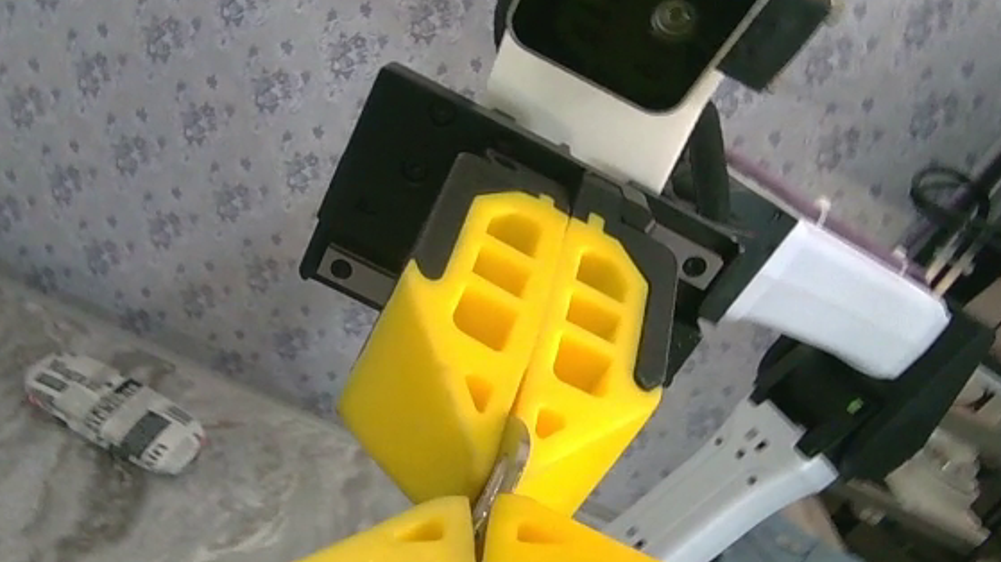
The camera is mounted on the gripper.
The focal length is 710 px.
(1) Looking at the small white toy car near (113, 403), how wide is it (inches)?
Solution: 2.6 inches.
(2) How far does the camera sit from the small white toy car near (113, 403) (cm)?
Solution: 60.6 centimeters.
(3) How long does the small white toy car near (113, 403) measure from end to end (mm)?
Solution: 164 millimeters.
